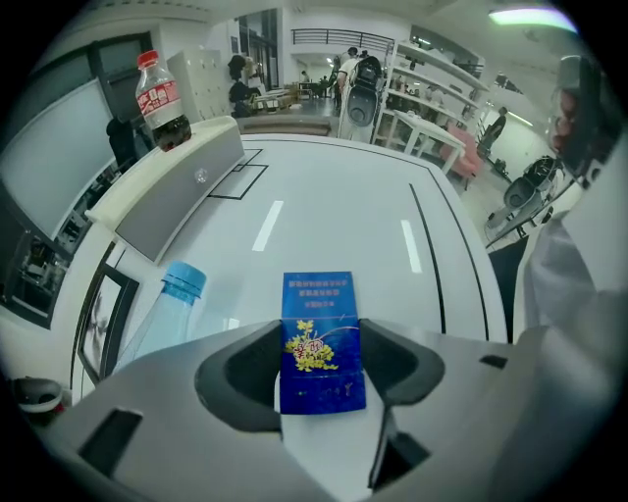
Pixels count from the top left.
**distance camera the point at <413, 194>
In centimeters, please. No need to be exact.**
21 cm.

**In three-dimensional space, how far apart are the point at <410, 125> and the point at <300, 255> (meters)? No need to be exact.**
1.75 m.

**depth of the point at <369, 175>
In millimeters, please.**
227 mm.

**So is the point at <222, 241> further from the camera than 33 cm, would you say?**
No.

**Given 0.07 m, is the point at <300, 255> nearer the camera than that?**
No.

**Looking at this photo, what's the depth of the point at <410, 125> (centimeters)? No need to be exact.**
103 cm.

